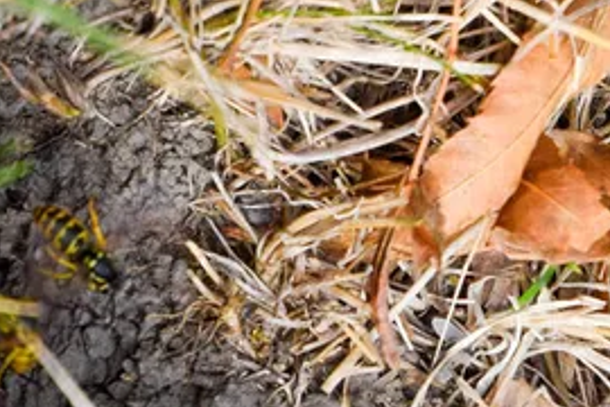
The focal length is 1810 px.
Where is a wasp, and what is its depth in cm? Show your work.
Position in the image: (75, 245)
Endpoints: (46, 206), (109, 286)
Span in the image = sqrt((109 - 46)**2 + (286 - 206)**2) = 102 px
Physical span ~ 1.5 cm
Distance = focal length * physical span / span in the image = 1810 * 1.5 / 102 = 26.6 cm
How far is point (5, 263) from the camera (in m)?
0.280
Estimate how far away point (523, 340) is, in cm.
27.7
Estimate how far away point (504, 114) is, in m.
0.266
